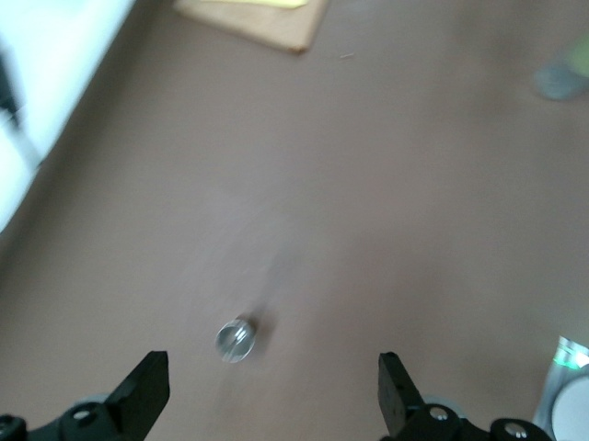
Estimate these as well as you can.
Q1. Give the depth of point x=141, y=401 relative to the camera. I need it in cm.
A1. 12.5 cm.

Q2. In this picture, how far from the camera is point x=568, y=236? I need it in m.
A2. 0.612 m.

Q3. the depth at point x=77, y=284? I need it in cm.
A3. 58.2 cm.

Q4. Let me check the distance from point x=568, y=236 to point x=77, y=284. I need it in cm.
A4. 83.4 cm.

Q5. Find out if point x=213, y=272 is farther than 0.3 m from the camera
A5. Yes.

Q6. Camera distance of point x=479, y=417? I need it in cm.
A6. 57.3 cm.

